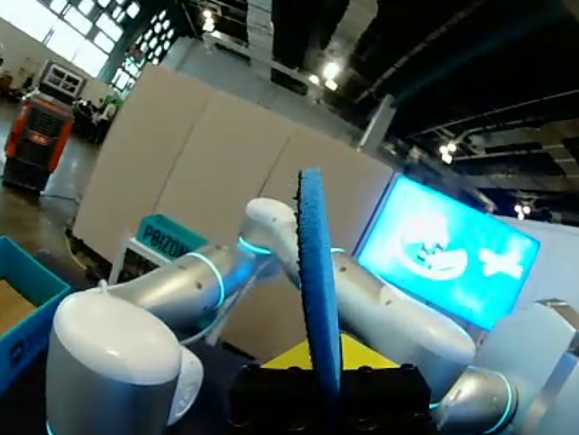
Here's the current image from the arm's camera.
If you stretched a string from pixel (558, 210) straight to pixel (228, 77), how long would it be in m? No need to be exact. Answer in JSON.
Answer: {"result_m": 9.5}
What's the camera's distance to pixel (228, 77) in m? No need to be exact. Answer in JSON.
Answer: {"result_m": 7.6}
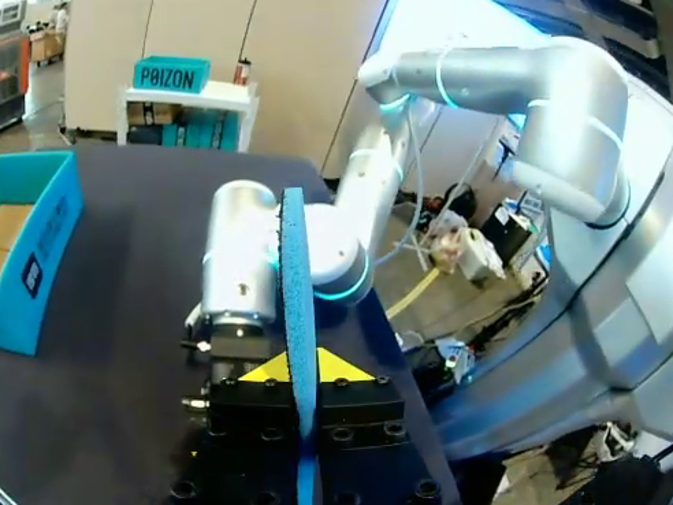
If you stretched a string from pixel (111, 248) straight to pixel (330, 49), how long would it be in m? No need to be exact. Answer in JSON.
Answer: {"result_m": 1.8}
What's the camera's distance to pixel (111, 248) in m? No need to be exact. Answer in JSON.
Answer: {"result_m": 0.4}
